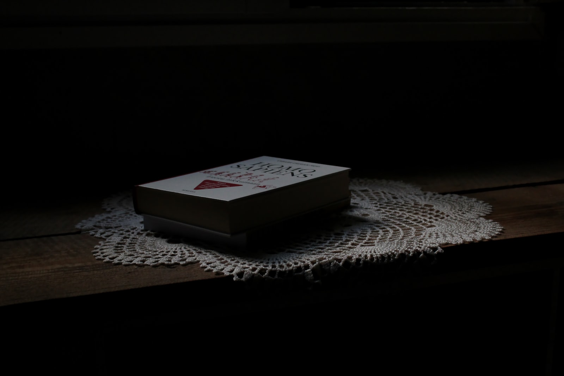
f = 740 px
- The crocheted lace doily at pixel (313, 250), the book at pixel (241, 198): bigger?
- The crocheted lace doily
